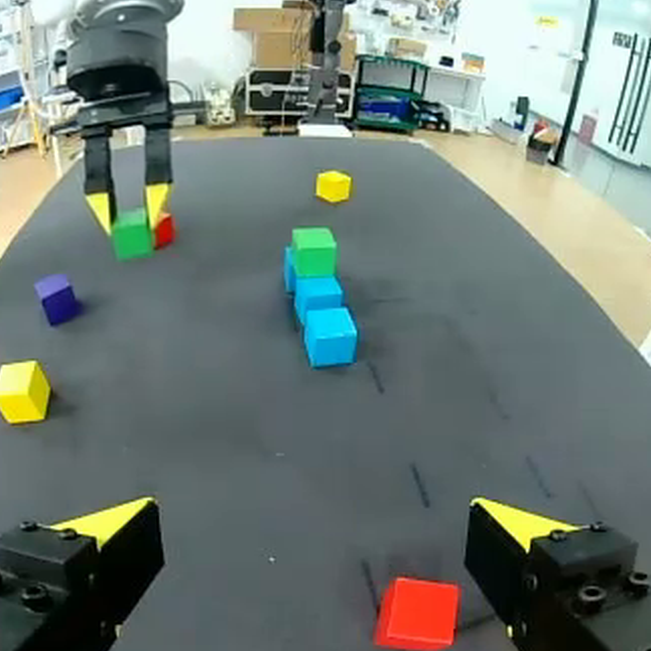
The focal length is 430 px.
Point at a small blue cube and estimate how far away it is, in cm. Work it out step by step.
Location: (327, 331)
Edges: (328, 310), (333, 366)
Size in pixels = sqrt((333 - 328)^2 + (366 - 310)^2) = 56 px
Actual size ≈ 4.0 cm
Depth = focal length * actual size / size in pixels = 430 * 4.0 / 56 = 30.7 cm
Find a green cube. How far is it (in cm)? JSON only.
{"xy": [313, 244], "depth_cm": 31.7}
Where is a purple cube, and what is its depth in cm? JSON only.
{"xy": [55, 289], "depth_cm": 29.8}
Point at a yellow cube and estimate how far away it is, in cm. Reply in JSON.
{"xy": [23, 389], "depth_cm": 22.1}
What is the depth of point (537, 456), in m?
0.26
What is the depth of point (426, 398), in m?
0.29
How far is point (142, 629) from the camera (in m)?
0.16
